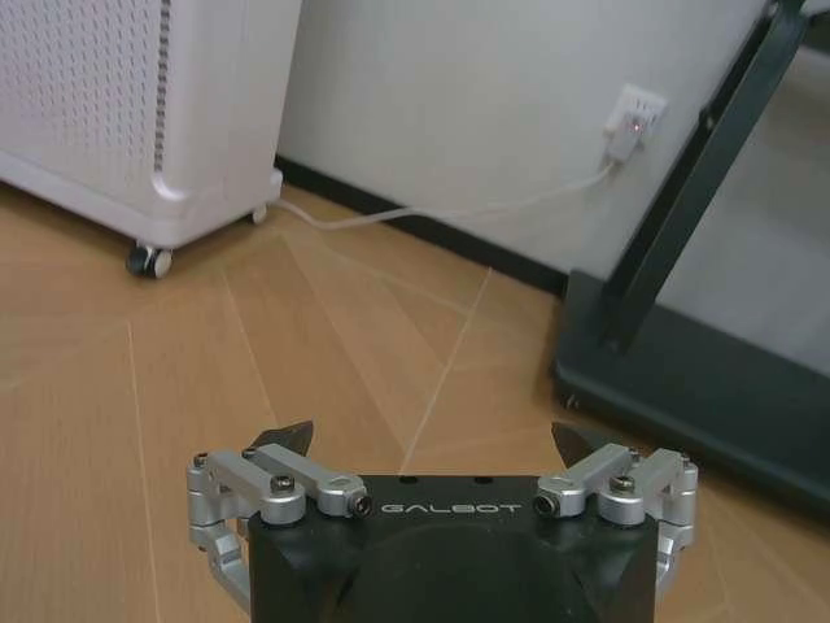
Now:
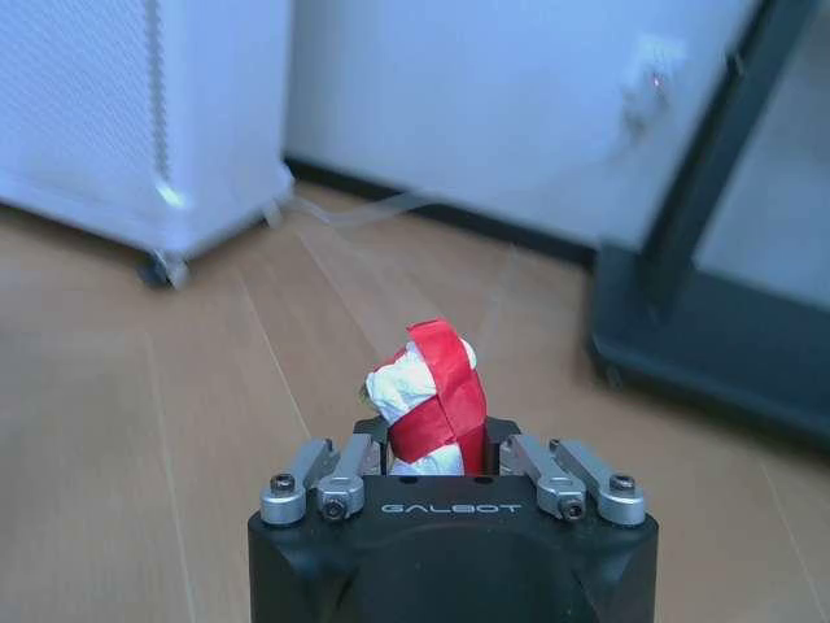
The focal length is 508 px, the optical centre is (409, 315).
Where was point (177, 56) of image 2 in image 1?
[184, 54]
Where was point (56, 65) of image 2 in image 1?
[60, 47]
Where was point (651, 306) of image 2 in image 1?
[613, 338]
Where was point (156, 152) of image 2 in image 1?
[153, 143]
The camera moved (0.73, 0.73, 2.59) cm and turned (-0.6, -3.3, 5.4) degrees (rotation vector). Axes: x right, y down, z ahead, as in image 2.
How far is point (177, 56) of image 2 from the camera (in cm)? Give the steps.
Match in image 1: (184, 54)
Lens distortion: small
Corrected for the turn = (184, 54) rotated by (0.6, 3.3, -5.4) degrees = (194, 74)
Parallax in y = 74 - 56 = 18 px
Pixels from centre = 74 - 315 = -241 px
Depth = (focal length * move down - pixels from centre * move ahead) / parallax = (508 * 0.73 - (-241) * 2.59) / 18 = (370.84 - (-624.19)) / 18 = 995.03 / 18 = 55.3 cm
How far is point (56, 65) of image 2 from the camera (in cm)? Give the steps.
Match in image 1: (60, 47)
Lens distortion: small
Corrected for the turn = (60, 47) rotated by (0.6, 3.3, -5.4) degrees = (77, 82)
Parallax in x = 77 - 56 = 21 px
Pixels from centre = 77 - 409 = -332 px
Depth = (focal length * move right - pixels from centre * move ahead) / parallax = (508 * 0.73 - (-332) * 2.59) / 21 = (370.84 - (-859.88)) / 21 = 1230.72 / 21 = 58.6 cm
